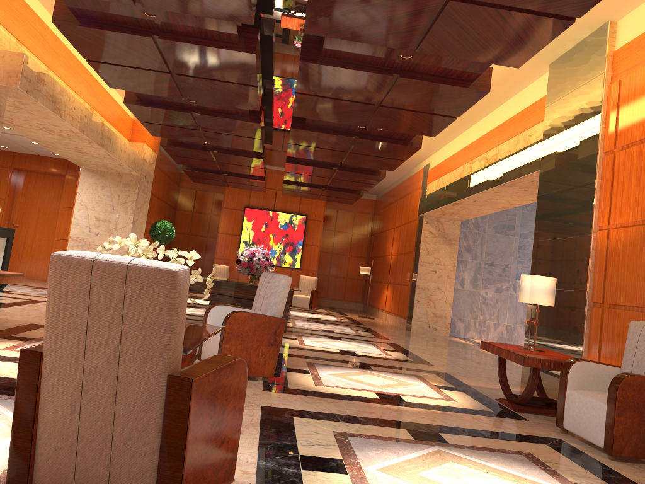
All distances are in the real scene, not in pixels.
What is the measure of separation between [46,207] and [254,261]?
7.63 metres

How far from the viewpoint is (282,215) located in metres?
17.6

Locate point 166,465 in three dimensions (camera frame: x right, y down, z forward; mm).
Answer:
(-552, 870, 1978)

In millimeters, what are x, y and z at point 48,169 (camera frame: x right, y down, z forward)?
(-6781, -1231, 13797)

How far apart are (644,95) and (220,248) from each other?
13.7m

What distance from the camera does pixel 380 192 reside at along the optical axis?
1947 cm

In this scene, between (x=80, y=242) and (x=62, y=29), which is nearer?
(x=62, y=29)

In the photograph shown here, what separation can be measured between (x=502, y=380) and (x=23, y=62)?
21.3 ft

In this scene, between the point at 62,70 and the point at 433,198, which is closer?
the point at 62,70

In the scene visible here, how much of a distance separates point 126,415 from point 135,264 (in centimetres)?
55

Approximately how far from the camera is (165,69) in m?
6.91

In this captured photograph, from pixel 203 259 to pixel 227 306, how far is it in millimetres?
14354

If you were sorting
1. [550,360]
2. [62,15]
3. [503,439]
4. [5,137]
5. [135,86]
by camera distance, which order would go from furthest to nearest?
[5,137] > [135,86] > [62,15] > [550,360] > [503,439]

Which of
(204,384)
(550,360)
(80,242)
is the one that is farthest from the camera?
(80,242)

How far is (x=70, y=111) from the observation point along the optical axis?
8.22 meters

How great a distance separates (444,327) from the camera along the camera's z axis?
1301cm

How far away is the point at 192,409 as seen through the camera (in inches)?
77.9

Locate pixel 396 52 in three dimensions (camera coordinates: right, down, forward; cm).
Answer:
(77, -173, 578)

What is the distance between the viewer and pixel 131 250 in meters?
3.57

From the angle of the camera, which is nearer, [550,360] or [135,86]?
[550,360]

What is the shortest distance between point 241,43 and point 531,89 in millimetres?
4453

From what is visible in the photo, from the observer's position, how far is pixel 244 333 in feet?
16.1

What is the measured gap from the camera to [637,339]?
4348 mm
